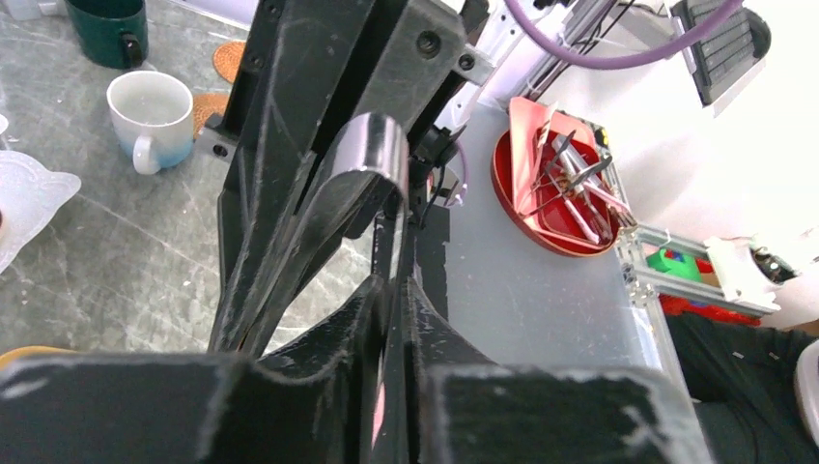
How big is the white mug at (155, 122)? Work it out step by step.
Real span ≈ 11.7 cm
Edges: (143, 70), (167, 167)
Apparent span = √((167 − 143)² + (167 − 70)²) = 100 px
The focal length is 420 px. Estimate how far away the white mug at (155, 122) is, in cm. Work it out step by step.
Depth = focal length × real span / apparent span = 420 × 11.7 / 100 = 49.1 cm
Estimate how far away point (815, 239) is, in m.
0.79
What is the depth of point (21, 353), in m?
0.40
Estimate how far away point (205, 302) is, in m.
0.49
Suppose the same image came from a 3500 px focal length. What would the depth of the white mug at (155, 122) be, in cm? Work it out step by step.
Depth = focal length × real span / apparent span = 3500 × 11.7 / 100 = 409.5 cm
